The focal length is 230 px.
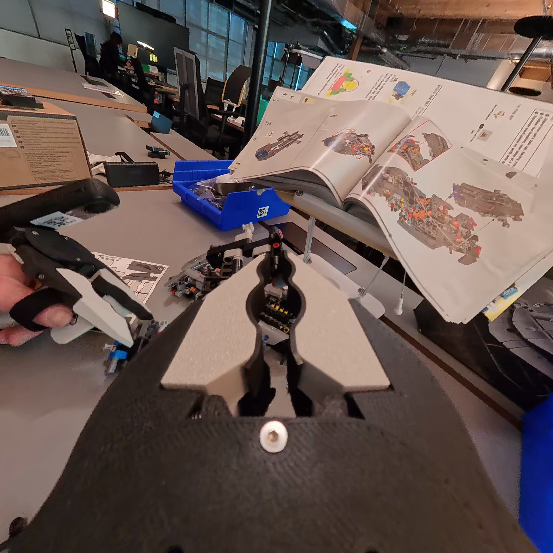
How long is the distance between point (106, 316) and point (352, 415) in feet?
0.840

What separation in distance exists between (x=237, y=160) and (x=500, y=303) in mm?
463

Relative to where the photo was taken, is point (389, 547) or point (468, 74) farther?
point (468, 74)

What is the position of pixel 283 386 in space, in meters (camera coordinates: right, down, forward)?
(0.009, 0.146, 0.307)

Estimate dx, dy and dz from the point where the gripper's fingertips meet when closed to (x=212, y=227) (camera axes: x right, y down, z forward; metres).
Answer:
(-0.160, -0.107, 0.428)

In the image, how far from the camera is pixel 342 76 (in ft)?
1.447

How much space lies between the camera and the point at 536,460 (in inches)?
10.96

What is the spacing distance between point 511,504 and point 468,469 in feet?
1.231

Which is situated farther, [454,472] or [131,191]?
[131,191]

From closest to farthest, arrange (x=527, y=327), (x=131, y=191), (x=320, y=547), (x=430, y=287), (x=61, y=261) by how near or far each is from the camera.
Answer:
(x=320, y=547), (x=61, y=261), (x=430, y=287), (x=527, y=327), (x=131, y=191)

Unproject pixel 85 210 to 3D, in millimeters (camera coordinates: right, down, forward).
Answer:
(-211, -72, 256)

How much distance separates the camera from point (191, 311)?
8.8 cm

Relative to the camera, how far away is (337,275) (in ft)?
1.754

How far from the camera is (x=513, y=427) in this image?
0.337 m

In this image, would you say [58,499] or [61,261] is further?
[61,261]

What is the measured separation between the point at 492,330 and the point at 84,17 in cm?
784.8

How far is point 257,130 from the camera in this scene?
17.97 inches

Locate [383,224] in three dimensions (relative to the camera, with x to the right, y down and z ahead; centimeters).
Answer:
(13.4, -6.6, 29.2)

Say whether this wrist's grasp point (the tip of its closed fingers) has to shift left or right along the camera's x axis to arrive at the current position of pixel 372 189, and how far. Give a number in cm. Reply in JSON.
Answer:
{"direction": "right", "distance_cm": 12.3}

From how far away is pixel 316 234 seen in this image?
0.689m

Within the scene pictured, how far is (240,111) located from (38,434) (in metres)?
3.700

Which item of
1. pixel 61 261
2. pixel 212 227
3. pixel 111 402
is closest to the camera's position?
pixel 111 402

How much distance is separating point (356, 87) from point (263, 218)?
354mm

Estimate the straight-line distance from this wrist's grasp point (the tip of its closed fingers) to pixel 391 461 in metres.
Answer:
0.120

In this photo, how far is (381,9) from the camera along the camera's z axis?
4.937 metres

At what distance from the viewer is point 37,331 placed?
0.810 ft

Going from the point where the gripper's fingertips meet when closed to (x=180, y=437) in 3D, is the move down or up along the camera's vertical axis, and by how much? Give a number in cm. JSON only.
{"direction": "down", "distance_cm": 4.9}
